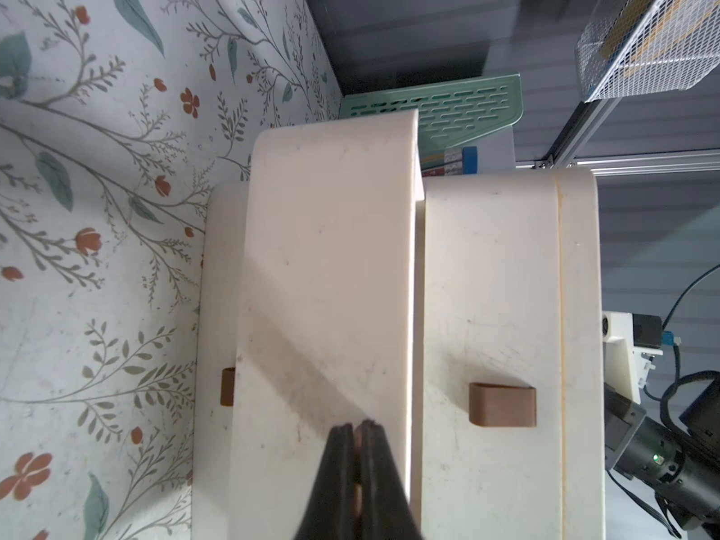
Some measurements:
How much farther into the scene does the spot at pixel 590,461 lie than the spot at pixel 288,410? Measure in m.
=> 0.051 metres
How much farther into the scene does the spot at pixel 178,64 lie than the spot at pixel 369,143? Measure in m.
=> 0.073 metres
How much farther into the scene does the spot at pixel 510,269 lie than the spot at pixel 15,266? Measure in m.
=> 0.068 metres
